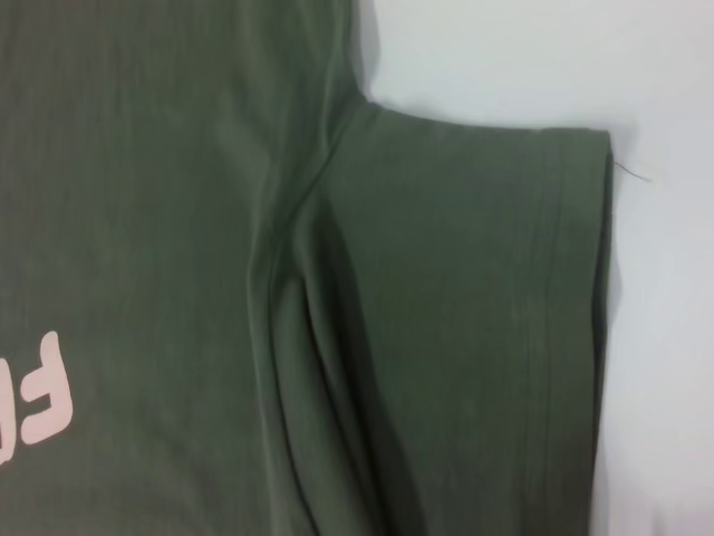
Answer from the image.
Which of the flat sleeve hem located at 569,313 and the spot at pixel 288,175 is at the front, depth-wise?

the flat sleeve hem located at 569,313

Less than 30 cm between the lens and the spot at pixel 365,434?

yes

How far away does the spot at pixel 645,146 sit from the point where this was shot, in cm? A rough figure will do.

around 21 cm

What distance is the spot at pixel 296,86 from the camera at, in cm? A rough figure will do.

around 27 cm

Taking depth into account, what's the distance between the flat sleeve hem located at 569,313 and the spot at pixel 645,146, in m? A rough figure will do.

around 0.06 m

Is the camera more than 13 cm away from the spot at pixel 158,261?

yes

